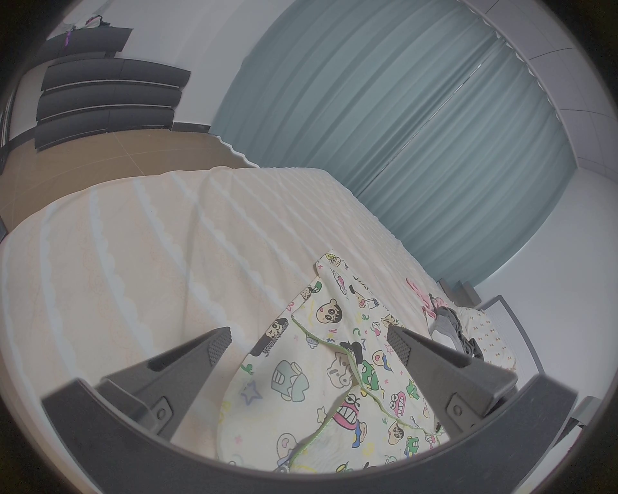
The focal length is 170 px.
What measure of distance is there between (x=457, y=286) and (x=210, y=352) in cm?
223.7

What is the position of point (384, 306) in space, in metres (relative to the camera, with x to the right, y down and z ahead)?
(0.187, 0.146, 0.374)

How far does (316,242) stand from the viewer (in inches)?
15.29

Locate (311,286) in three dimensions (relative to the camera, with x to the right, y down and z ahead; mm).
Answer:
(6, 68, 278)

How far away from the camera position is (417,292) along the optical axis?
24.95 inches

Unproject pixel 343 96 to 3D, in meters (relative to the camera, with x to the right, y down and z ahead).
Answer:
(0.276, -1.188, 1.018)

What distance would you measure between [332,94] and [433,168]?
100.6 cm

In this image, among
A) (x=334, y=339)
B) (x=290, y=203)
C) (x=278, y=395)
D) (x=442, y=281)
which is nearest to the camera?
(x=278, y=395)

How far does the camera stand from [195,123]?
122.4cm

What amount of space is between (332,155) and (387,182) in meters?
0.505

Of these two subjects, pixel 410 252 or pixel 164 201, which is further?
pixel 410 252

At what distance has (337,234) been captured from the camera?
19.57 inches

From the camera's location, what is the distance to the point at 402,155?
109.6 centimetres

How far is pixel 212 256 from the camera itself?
201 millimetres

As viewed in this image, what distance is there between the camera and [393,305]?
1.368 feet

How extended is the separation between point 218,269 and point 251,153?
5.306 feet

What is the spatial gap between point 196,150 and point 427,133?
1.869m

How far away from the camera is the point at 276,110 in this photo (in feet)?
3.938

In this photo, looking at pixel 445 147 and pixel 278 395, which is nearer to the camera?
pixel 278 395

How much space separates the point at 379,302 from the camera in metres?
0.372

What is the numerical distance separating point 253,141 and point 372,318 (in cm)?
170.1

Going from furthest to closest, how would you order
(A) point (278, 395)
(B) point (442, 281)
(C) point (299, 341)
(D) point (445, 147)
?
(B) point (442, 281)
(D) point (445, 147)
(C) point (299, 341)
(A) point (278, 395)
